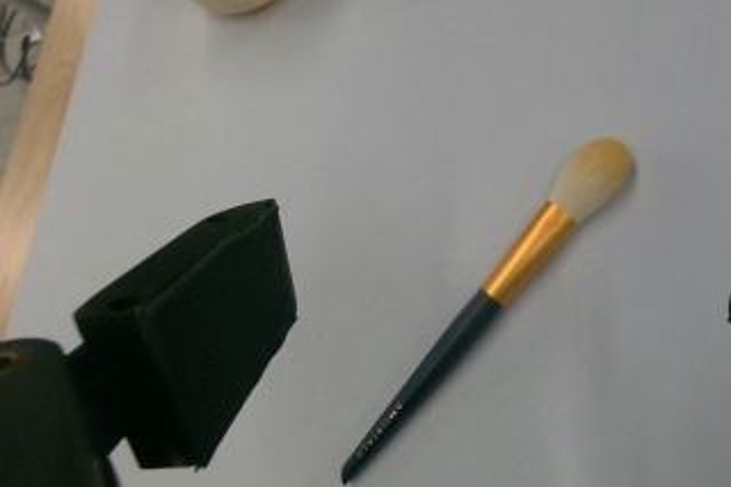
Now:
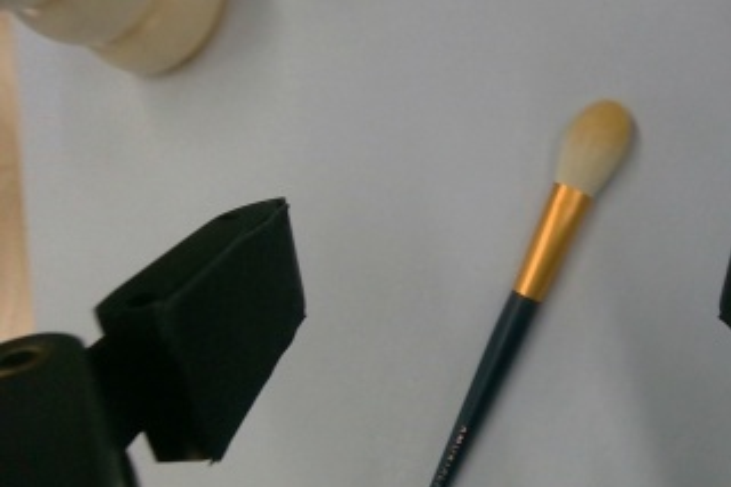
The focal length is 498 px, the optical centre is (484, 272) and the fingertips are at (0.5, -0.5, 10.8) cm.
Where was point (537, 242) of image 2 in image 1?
[514, 253]
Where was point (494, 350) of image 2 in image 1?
[445, 344]
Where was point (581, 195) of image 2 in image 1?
[568, 218]
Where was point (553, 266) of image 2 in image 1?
[524, 277]
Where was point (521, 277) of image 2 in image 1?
[491, 281]
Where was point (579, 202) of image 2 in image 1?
[564, 224]
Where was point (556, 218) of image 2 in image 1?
[538, 234]
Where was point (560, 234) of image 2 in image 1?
[538, 250]
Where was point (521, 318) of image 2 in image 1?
[481, 319]
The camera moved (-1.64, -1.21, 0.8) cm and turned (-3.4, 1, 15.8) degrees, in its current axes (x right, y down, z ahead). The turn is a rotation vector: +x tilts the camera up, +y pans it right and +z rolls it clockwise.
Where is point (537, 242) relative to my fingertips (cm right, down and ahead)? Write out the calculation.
In image 1: (514, 253)
Lens distortion: small
Corrected for the turn = (514, 253) rotated by (3.4, -1, -15.8) degrees = (495, 217)
Disparity in x = 495 - 537 = -42 px
Pixels from centre = 495 - 484 = 11 px
Depth = (focal length * move right - pixels from centre * move ahead) / disparity = (498 * (-1.64) - 11 * 0.8) / (-42) = (-816.72 - 8.8) / (-42) = -825.52 / (-42) = 19.7 cm
Right of the camera = (x - centre x) * depth / focal length = (537 - 484) * 19.7 / 498 = 2.1 cm
Down from the camera = (y - centre y) * depth / focal length = (242 - 272) * 19.7 / 498 = -1.2 cm
Offset = (right, down, depth) - fingertips = (2.1, -1.2, 19.7) - (0.5, -0.5, 10.8) = (1.6, -0.7, 8.9) cm
Between the fingers? no
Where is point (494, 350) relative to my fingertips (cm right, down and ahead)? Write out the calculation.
In image 1: (445, 344)
Lens distortion: small
Corrected for the turn = (445, 344) rotated by (3.4, -1, -15.8) degrees = (454, 323)
Disparity in x = 454 - 494 = -40 px
Pixels from centre = 454 - 484 = -30 px
Depth = (focal length * move right - pixels from centre * move ahead) / disparity = (498 * (-1.64) - (-30) * 0.8) / (-40) = (-816.72 - (-24)) / (-40) = -792.72 / (-40) = 19.8 cm
Right of the camera = (x - centre x) * depth / focal length = (494 - 484) * 19.8 / 498 = 0.4 cm
Down from the camera = (y - centre y) * depth / focal length = (350 - 272) * 19.8 / 498 = 3.1 cm
Offset = (right, down, depth) - fingertips = (0.4, 3.1, 19.8) - (0.5, -0.5, 10.8) = (-0.1, 3.6, 9.0) cm
Between the fingers? no
